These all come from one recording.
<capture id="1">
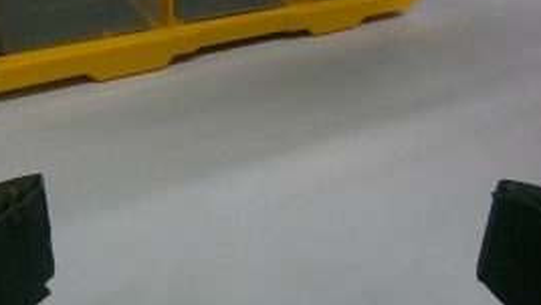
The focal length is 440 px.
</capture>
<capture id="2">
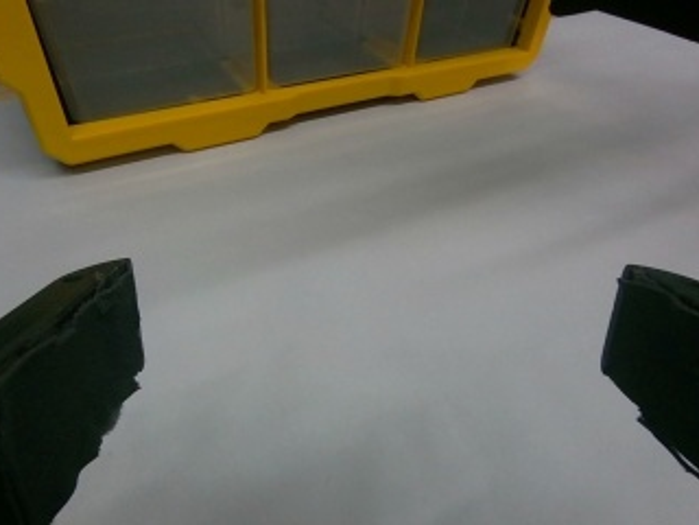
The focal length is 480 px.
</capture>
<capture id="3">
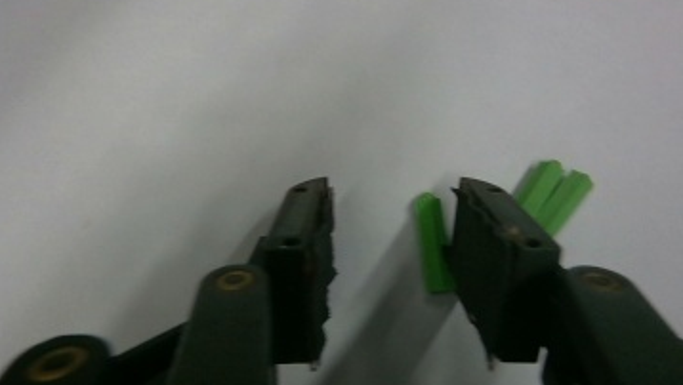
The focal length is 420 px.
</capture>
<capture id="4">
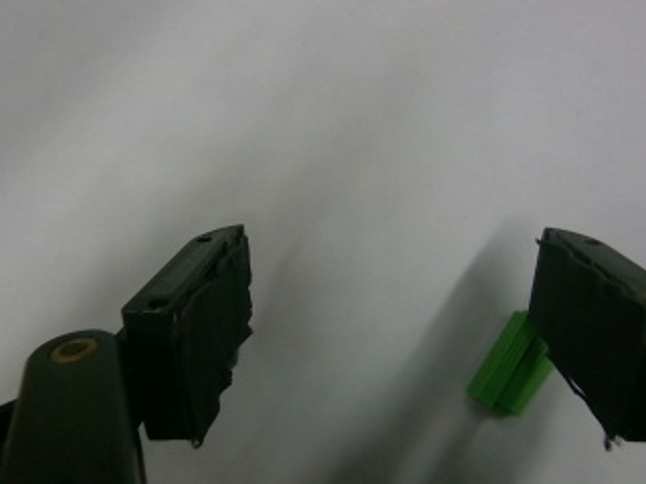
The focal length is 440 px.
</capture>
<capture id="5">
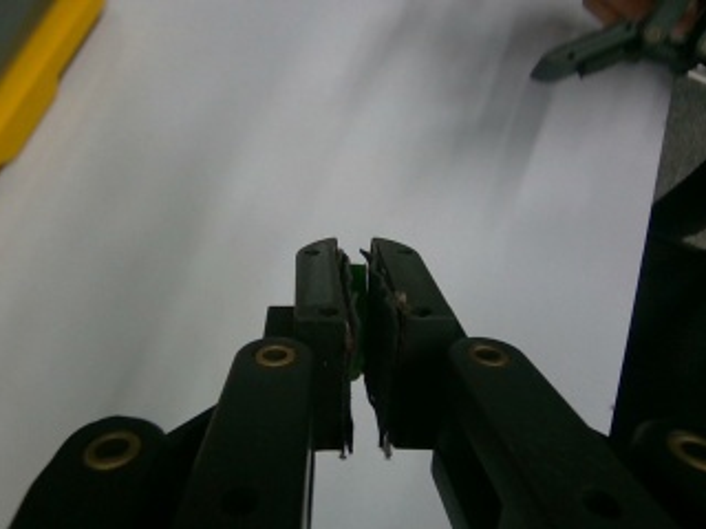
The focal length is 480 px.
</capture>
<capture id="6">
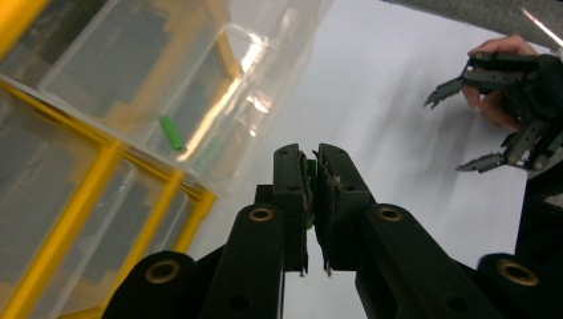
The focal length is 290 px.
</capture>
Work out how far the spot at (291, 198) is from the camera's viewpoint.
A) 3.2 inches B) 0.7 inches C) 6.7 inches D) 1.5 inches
A
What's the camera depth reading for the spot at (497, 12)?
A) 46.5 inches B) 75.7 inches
A
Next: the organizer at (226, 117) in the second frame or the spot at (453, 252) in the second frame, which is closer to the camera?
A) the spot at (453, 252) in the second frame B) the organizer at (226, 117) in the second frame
A
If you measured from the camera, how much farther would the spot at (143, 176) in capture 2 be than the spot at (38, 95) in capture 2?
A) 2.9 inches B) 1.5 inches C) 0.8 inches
B
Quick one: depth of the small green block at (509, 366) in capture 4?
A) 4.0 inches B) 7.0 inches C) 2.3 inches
A
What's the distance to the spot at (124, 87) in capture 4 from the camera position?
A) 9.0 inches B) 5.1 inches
B
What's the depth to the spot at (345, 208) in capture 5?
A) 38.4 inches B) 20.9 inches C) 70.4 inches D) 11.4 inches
D
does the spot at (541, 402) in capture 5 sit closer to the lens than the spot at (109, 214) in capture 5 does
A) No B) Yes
B
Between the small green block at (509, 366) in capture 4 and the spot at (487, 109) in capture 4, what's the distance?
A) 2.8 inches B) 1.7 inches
A
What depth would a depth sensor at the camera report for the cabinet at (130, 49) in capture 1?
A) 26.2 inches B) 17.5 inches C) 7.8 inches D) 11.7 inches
D
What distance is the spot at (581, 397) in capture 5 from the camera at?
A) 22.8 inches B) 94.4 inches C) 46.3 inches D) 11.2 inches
D
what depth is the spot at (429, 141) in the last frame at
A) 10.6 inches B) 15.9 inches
B
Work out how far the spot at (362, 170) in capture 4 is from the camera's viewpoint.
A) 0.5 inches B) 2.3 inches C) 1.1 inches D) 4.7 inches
D
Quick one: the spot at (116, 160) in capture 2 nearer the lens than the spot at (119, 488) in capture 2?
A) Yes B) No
B
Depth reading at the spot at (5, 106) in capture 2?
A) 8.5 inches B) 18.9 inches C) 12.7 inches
C
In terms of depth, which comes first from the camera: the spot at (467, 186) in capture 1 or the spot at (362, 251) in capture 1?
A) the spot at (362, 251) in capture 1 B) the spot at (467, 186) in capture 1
A
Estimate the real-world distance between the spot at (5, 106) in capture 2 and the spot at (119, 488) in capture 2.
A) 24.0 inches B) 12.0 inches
B
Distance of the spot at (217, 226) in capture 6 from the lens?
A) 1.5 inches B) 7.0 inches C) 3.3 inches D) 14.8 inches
D
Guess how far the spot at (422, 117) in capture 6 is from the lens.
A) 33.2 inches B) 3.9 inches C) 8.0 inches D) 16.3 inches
D
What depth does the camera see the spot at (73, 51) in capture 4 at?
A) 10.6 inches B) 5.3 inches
B
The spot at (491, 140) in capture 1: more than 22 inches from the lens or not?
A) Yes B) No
B
